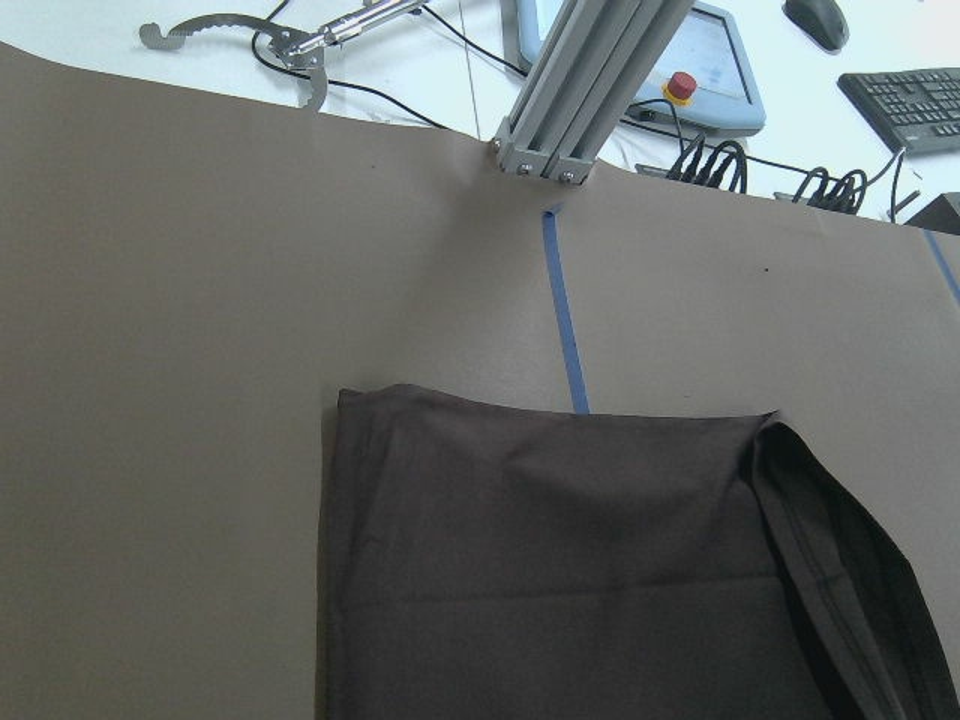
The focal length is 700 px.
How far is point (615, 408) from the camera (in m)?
0.424
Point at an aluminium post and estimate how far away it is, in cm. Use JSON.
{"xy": [563, 89], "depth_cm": 43.4}
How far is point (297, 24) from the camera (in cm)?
65.5
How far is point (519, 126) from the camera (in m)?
0.458
